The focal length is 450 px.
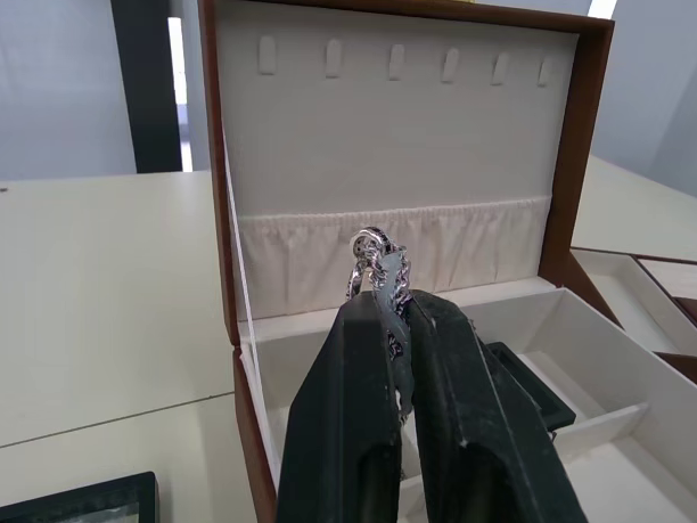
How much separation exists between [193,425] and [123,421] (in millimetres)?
38

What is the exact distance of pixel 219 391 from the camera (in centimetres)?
27.3

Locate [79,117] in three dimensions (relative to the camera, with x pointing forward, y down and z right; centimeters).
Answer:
(68.0, -21.8, -40.9)

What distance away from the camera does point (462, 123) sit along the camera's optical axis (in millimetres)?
266

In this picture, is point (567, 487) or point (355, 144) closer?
point (567, 487)

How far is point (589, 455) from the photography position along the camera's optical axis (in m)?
0.242

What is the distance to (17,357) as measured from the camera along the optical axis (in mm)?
283

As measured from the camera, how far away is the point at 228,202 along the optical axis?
0.221 meters

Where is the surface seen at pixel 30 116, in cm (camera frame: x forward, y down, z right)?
(65.5, -21.1, -46.5)

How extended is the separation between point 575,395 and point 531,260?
0.308 feet

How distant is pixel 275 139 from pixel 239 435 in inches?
6.32

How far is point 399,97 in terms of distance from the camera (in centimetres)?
24.7

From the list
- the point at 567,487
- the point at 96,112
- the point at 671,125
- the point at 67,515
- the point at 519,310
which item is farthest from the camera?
the point at 671,125

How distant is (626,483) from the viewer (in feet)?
0.754

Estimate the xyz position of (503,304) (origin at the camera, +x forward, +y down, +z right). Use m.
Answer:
(0.285, 0.028, 0.099)

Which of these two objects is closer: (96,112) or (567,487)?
(567,487)

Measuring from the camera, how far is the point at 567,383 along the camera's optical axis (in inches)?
11.49

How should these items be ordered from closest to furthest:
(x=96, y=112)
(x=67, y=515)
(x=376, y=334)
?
1. (x=376, y=334)
2. (x=67, y=515)
3. (x=96, y=112)

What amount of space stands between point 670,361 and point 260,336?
270mm

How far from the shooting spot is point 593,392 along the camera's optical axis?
0.914 feet

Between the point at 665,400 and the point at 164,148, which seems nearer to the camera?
the point at 665,400

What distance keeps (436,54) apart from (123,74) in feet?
1.927

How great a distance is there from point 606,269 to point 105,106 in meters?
0.716
